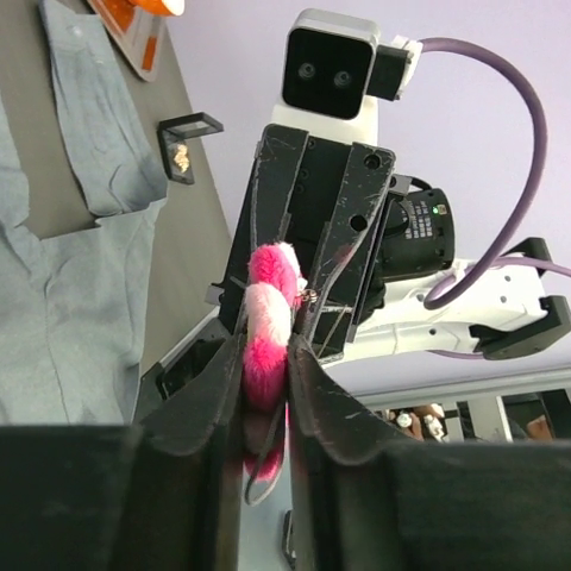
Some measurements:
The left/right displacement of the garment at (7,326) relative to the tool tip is 19.2cm to the left.
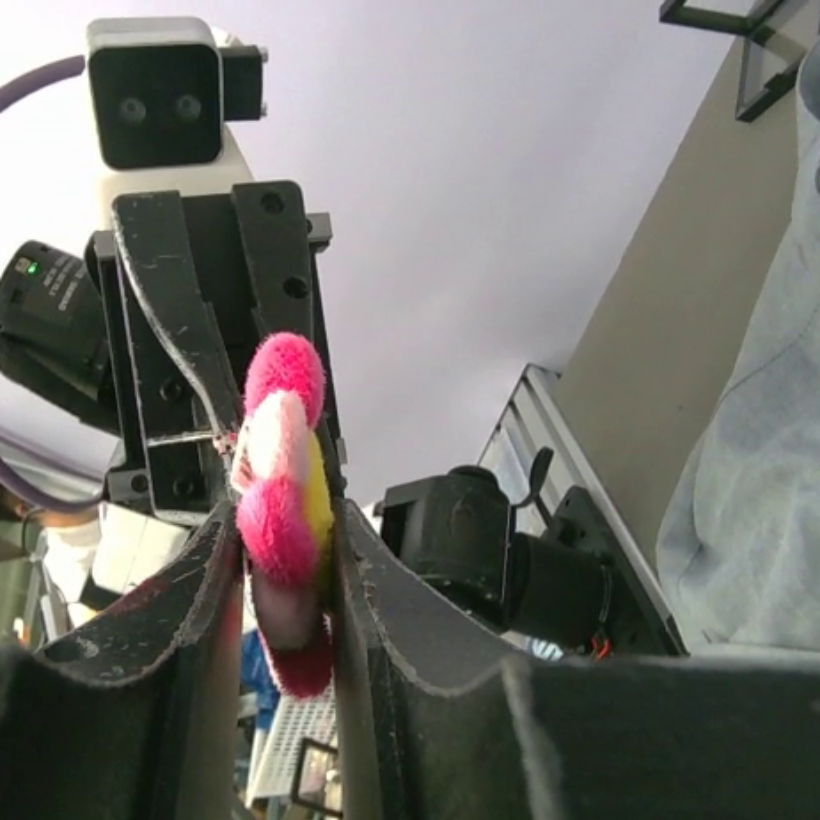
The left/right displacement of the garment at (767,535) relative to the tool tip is 20.9cm to the right.
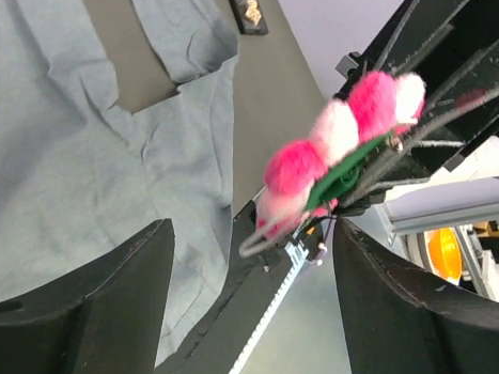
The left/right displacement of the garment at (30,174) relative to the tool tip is 16.8cm to the left.
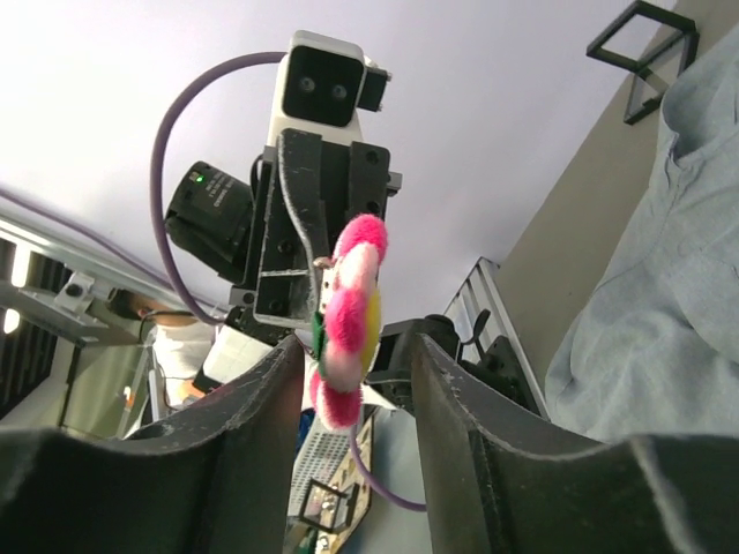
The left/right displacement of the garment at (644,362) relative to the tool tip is 18.8cm to the right.
